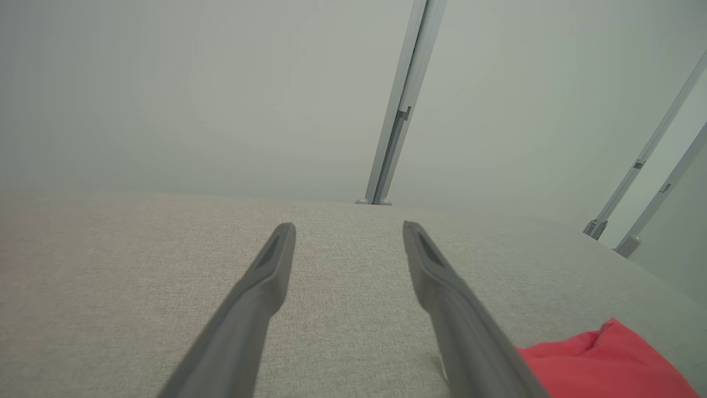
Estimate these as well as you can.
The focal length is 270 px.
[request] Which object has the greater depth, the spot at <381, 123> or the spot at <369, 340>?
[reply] The spot at <381, 123>
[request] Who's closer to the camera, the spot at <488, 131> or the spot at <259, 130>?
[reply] The spot at <259, 130>
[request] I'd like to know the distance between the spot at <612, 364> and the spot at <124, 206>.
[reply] 19.4 in
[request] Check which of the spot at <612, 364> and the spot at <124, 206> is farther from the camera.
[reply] The spot at <124, 206>
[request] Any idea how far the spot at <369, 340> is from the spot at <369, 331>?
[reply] 0.3 in
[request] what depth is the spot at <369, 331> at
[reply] 8.7 in
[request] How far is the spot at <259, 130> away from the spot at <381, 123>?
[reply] 11.7 in
